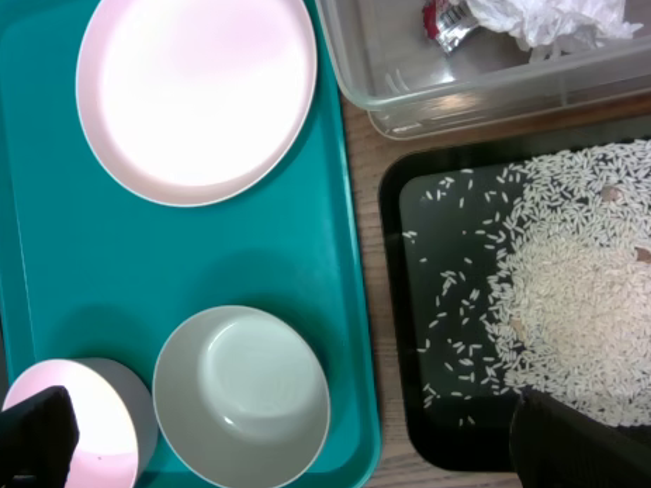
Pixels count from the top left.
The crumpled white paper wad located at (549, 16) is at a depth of 9.4 inches.
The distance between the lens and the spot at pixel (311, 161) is 12.6 inches.
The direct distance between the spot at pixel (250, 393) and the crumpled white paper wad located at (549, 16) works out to 11.6 inches.
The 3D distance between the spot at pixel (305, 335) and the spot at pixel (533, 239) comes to 6.3 inches.
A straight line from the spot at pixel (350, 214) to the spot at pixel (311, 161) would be 1.9 inches long.
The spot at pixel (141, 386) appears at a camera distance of 13.2 inches.
